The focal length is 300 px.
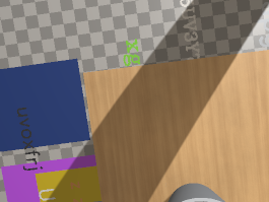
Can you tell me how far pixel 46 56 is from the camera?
0.343 metres

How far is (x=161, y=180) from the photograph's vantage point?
1.062 feet

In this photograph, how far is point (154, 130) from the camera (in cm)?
32.5

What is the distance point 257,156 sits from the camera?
0.310 meters
